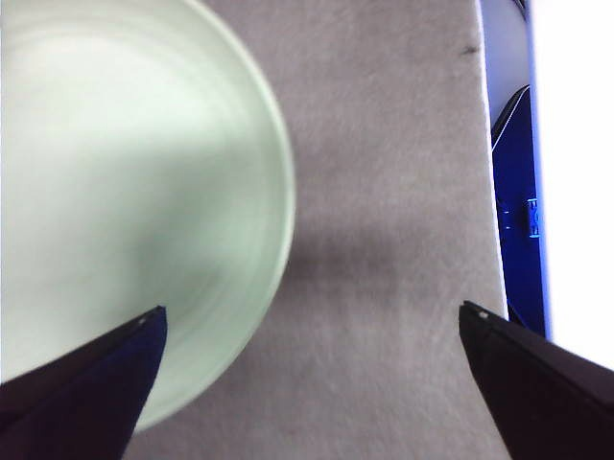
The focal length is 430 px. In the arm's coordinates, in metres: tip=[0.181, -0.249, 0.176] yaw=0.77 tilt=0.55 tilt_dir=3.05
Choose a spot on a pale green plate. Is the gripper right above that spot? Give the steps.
Pale green plate: pixel (148, 179)
Going straight down, the gripper lands at: (408, 283)
Offset right in the picture ≈ -0.101 m
Offset up in the picture ≈ 0.056 m
Picture right, in the arm's axes = (cos(yaw), sin(yaw)) = (cos(0.77), sin(0.77)) = (0.718, 0.696)
Picture up, in the arm's axes = (-sin(yaw), cos(yaw)) = (-0.696, 0.718)
Move = offset right · picture right + offset up · picture up = -0.101 · (0.718, 0.696) + 0.056 · (-0.696, 0.718) = (-0.111, -0.030) m
Target = tip + move = (0.181, -0.249) + (-0.111, -0.030) = (0.070, -0.279) m
Length of the move = √((-0.111)² + (-0.030)²) = 0.115 m
Lined up (within 0.02 m)? 0.115 ≥ 0.02, so no
